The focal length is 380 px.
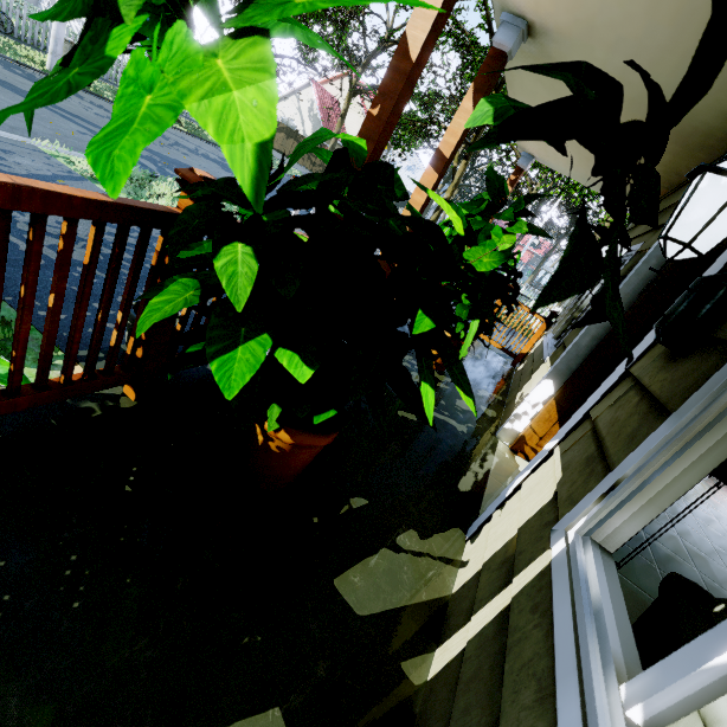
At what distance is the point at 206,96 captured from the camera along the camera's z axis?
0.61 metres

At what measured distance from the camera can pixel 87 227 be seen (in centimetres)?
411

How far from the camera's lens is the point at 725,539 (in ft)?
14.4

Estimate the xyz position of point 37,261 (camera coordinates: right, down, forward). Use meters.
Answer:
(-0.98, -0.31, 1.15)

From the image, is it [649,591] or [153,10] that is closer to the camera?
[153,10]

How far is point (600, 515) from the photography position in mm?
1151

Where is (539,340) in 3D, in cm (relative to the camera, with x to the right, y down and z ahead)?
(284, -37, 607)

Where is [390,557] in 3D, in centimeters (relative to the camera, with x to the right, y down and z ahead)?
(13, 92, 180)

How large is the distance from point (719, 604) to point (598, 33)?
311 cm

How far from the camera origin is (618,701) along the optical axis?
0.70m

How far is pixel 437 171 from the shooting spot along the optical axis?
3.14 m

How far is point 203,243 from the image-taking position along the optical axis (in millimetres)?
1390

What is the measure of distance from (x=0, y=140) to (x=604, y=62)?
7.24 meters

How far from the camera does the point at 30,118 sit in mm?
895

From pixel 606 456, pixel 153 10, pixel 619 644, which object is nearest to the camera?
pixel 619 644

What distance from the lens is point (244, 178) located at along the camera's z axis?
2.18 feet

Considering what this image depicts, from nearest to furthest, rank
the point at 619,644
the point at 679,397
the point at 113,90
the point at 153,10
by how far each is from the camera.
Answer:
the point at 619,644, the point at 153,10, the point at 679,397, the point at 113,90

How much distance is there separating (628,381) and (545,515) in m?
0.69

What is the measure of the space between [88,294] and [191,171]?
22.8 inches

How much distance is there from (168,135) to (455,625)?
50.2 ft

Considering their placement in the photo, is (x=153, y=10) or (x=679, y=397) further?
(x=679, y=397)

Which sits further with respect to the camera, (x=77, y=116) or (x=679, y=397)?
(x=77, y=116)

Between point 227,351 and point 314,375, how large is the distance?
13.5 inches
